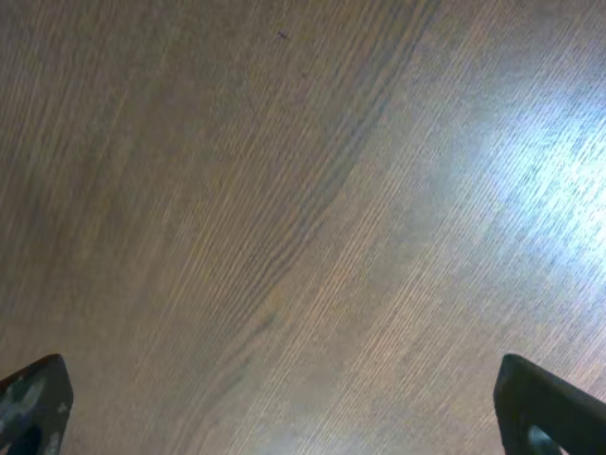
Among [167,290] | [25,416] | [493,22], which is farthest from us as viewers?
[167,290]

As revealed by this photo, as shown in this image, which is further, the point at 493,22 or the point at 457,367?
the point at 457,367

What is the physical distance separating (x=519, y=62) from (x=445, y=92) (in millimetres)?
47

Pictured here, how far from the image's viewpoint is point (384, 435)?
31.8 cm

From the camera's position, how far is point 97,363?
296 millimetres

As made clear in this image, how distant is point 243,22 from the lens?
0.792ft

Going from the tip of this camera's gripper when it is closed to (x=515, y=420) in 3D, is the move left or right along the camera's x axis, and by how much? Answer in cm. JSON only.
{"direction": "right", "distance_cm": 4.9}

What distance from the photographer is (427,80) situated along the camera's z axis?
253 mm

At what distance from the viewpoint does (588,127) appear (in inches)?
10.34

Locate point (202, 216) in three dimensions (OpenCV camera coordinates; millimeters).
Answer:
(-67, -7, 270)

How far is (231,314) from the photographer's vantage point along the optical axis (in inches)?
11.36

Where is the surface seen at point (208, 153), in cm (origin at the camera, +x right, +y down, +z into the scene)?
(-6.0, -4.7, 26.0)

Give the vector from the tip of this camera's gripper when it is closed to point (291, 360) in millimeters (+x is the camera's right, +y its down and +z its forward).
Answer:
(-5, 63, 204)

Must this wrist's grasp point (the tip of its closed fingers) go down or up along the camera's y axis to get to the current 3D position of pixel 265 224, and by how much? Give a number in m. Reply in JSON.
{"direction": "up", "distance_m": 0.037}

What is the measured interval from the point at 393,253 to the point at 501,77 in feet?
0.419

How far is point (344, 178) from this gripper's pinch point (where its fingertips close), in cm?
18.6

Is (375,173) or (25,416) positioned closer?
(25,416)

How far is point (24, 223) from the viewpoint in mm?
268

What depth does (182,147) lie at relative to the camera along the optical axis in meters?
0.259

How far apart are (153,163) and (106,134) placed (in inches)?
1.34

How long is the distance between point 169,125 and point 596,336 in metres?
0.331

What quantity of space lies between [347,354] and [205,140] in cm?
18.0

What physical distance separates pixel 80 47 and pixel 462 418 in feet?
1.214

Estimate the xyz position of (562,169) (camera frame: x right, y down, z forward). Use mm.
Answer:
(167, -37, 269)

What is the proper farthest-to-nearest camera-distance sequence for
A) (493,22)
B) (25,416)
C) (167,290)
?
(167,290) > (493,22) > (25,416)

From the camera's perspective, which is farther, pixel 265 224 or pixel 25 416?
pixel 265 224

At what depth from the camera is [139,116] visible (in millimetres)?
253
